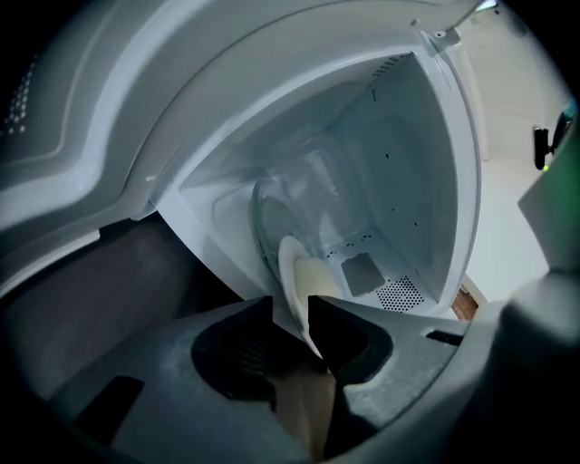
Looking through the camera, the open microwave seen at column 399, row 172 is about 154 mm away.
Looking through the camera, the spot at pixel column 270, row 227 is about 180 mm away.
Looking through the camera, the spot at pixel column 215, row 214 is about 101 mm away.
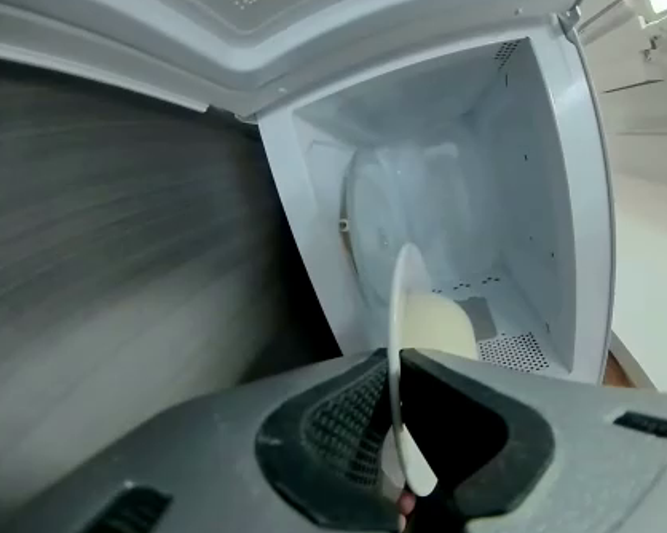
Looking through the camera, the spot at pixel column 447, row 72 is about 134 mm away.
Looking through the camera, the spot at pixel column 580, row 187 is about 100 mm away.
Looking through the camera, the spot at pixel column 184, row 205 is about 132 mm away.
